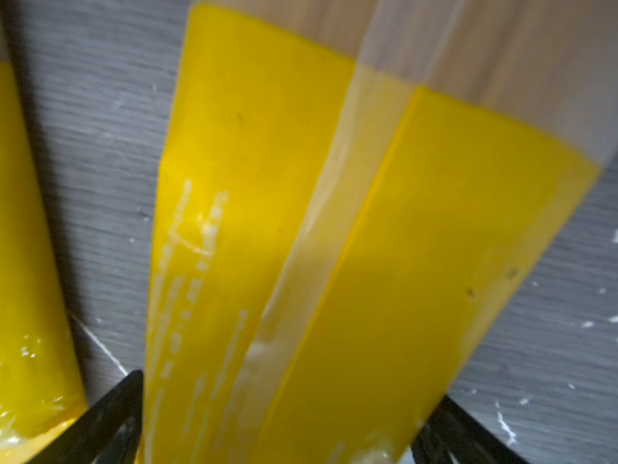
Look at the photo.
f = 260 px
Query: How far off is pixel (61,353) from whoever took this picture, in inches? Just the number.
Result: 3.1
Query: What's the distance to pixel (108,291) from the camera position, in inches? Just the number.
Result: 3.3
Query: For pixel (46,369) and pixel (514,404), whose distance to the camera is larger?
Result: pixel (514,404)
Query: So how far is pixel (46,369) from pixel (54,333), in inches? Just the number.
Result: 0.5
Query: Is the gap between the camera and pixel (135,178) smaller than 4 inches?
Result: yes
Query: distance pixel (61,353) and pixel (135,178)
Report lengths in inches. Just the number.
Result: 2.5
